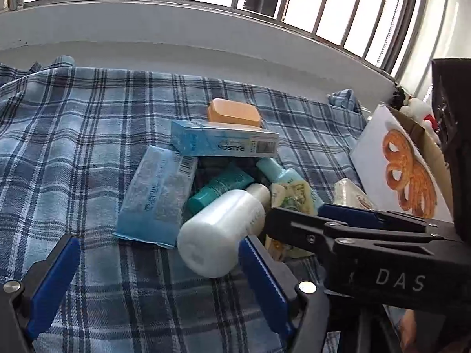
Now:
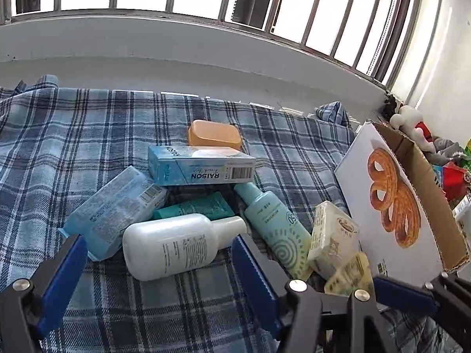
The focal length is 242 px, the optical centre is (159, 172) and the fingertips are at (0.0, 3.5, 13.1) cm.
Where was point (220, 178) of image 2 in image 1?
[245, 151]
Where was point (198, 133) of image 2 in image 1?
[219, 111]
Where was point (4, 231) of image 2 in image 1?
[21, 203]
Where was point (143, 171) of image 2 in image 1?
[166, 146]
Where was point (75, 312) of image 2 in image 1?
[99, 287]
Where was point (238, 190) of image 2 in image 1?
[260, 166]
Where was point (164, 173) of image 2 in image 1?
[191, 143]
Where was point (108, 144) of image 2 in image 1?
[129, 120]
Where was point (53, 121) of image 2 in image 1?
[71, 99]
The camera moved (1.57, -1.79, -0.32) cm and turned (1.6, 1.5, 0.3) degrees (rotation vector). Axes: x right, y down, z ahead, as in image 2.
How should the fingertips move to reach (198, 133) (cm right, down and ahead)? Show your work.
Same point in image 1: (219, 111)
Lens distortion: too large to triangulate
Estimated depth ≈ 25.5 cm
Right of the camera = (x - centre x) · depth / focal length = (198 - 159) · 25.5 / 242 = 4.1 cm
Down from the camera = (y - centre y) · depth / focal length = (133 - 172) · 25.5 / 242 = -4.1 cm
From the fingertips = (right, down, depth) - fingertips = (4.1, -4.1, 25.5) - (0.0, 3.5, 13.1) = (4.1, -7.6, 12.4) cm
Between the fingers? no
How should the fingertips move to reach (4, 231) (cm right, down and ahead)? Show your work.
Same point in image 1: (21, 203)
Lens distortion: too large to triangulate
Estimated depth ≈ 15.0 cm
Right of the camera ≈ -11.6 cm
Down from the camera ≈ 4.4 cm
From the fingertips = (right, down, depth) - fingertips = (-11.6, 4.4, 15.0) - (0.0, 3.5, 13.1) = (-11.6, 0.9, 1.9) cm
Between the fingers? no
